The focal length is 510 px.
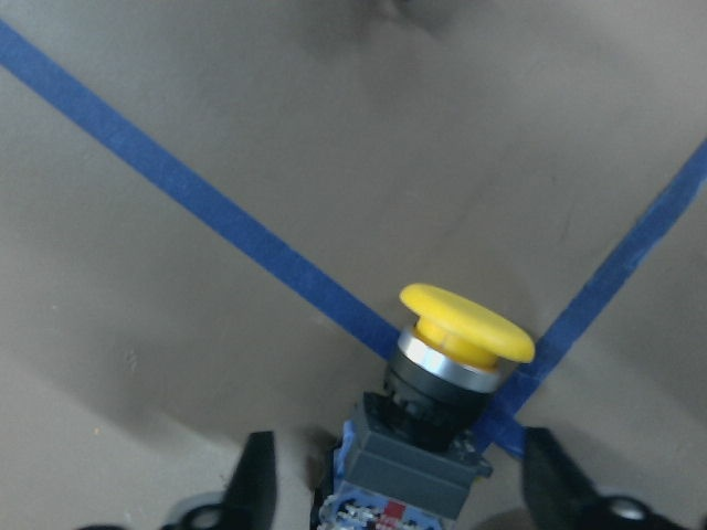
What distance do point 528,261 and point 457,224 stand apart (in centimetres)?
2.6

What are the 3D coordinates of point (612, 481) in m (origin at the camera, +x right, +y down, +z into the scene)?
(0.086, 0.073, 0.172)

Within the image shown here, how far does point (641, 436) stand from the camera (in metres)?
0.171

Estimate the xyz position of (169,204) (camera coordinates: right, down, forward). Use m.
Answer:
(-0.055, -0.018, 0.152)

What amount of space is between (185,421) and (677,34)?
195mm

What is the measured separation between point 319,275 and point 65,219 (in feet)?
0.250

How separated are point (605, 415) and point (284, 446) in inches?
4.17

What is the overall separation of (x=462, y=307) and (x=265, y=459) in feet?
0.221

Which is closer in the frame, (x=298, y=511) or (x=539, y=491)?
(x=539, y=491)

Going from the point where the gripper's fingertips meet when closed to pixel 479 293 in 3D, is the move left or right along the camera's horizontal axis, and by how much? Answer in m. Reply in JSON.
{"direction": "right", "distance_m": 0.027}

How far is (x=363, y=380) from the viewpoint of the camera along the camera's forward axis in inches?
6.41

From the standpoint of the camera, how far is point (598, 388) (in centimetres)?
16.8

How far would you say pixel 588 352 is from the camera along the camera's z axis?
0.547 feet

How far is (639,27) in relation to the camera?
0.515 feet

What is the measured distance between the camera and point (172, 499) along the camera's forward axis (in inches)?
6.37

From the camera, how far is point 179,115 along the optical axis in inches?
5.88

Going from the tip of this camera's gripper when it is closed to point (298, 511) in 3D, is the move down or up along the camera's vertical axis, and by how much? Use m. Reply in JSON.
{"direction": "down", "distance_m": 0.022}

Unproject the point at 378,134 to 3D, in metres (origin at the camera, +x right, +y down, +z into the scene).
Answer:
(0.007, -0.040, 0.155)

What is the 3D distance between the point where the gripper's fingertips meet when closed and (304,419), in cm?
3.0

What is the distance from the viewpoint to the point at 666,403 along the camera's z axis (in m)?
0.171

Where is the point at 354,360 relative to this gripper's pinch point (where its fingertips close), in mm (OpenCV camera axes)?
(-13, -28, 2)

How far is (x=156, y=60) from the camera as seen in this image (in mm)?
147

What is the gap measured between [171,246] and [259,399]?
0.177 ft
